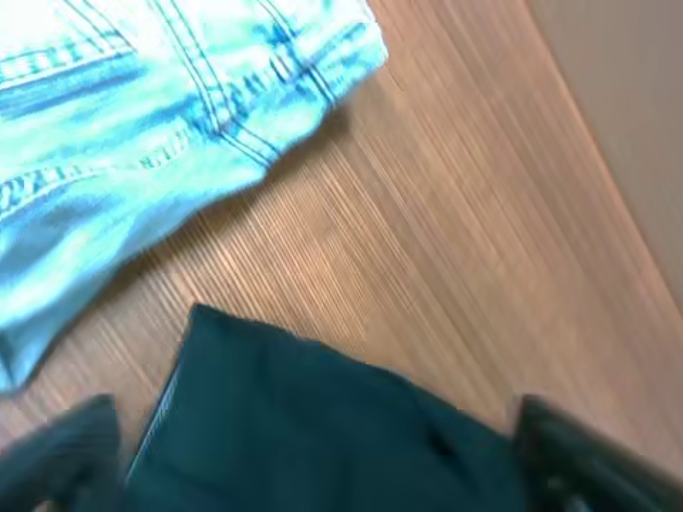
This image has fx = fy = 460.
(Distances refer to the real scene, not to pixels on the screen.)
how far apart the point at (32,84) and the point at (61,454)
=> Best guess: 0.147 m.
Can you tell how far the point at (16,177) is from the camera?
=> 0.140 m or so.
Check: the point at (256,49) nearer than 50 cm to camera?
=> yes
